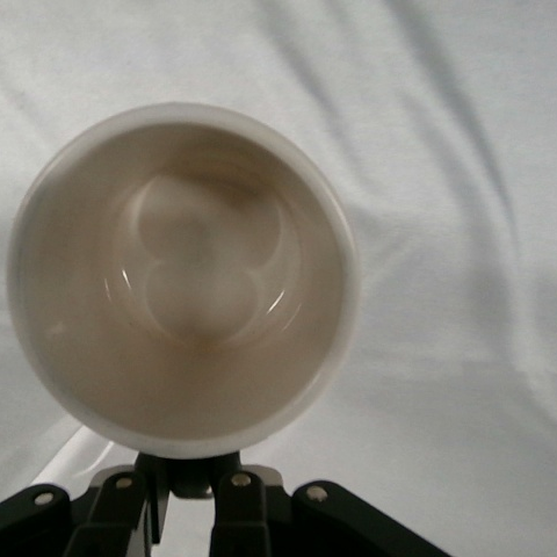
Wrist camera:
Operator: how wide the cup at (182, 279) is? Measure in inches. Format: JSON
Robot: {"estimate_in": 4.0}
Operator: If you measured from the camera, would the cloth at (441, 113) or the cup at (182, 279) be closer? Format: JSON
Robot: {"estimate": "cup"}
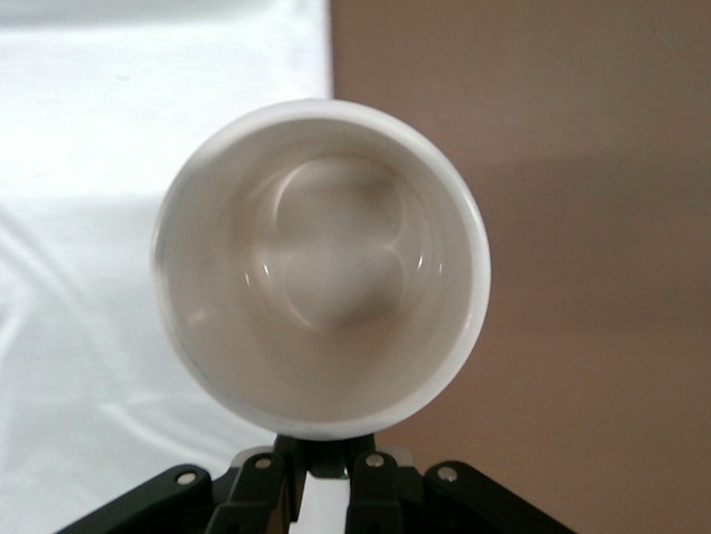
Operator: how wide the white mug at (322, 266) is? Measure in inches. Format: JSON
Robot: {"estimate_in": 3.8}
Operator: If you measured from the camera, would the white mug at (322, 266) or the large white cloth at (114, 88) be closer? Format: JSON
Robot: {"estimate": "white mug"}
